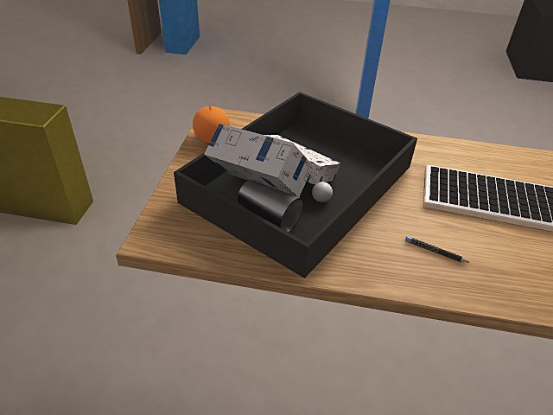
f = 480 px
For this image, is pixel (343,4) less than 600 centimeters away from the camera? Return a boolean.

True

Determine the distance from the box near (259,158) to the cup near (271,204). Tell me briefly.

I get 8.4 centimeters.

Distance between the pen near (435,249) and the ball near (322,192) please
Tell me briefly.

Roughly 22.9 centimeters in a straight line.

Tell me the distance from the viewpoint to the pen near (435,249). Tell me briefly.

Maybe 85.2 centimeters.

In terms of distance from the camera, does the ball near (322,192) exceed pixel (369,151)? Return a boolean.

False

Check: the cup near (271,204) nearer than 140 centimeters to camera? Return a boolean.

True

